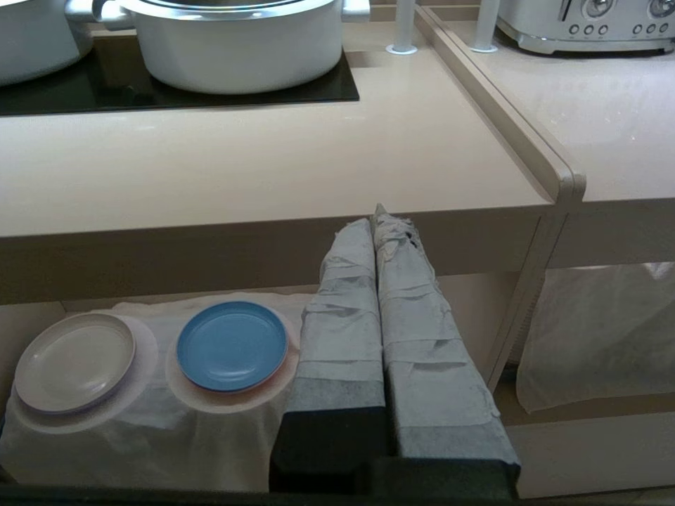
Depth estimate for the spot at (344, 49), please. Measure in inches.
31.0 inches

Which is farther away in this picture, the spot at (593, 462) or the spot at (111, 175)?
the spot at (593, 462)

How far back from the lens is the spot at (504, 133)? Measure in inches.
21.4 inches

